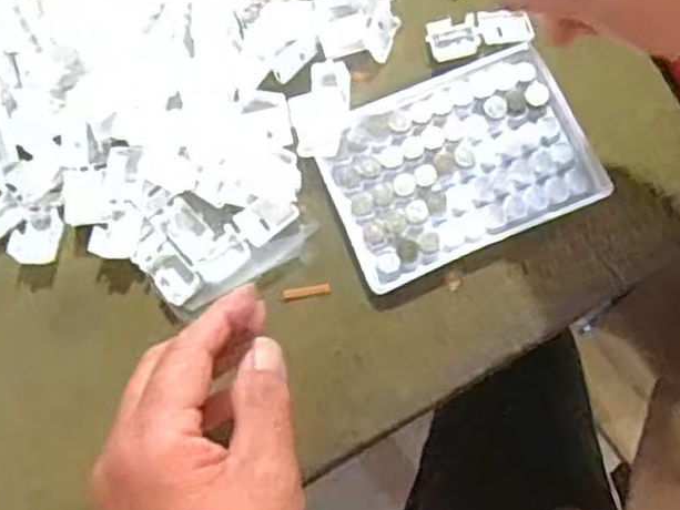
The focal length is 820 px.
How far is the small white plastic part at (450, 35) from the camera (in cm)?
43.6
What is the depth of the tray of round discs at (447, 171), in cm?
41.3
